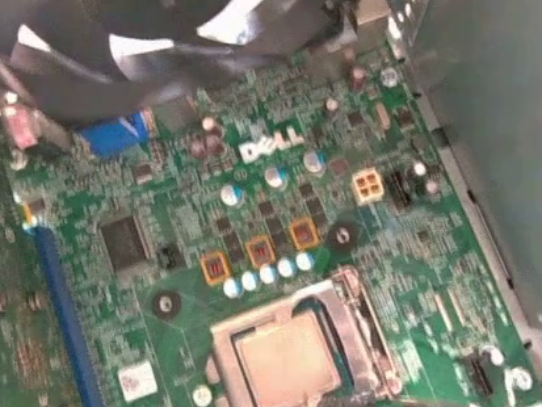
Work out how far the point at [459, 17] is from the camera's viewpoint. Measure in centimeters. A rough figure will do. About 17 centimetres.
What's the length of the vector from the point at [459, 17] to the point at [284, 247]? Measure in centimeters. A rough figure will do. About 11 centimetres.
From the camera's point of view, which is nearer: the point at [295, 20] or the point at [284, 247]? The point at [295, 20].
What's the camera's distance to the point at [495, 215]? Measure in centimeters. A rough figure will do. About 20 centimetres.
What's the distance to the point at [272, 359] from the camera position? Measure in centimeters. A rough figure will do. About 20 centimetres.
